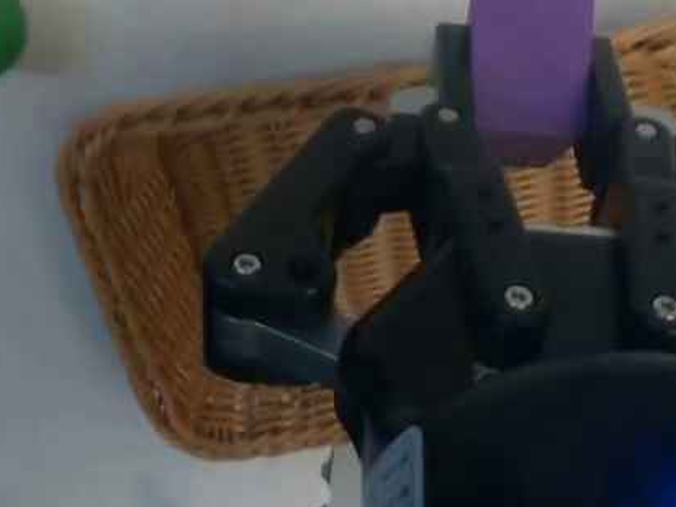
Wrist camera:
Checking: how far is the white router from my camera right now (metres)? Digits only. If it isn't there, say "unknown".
unknown
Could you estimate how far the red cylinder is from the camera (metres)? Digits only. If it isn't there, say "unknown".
unknown
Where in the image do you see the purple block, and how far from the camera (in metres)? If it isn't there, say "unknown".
column 531, row 61, 0.202 m
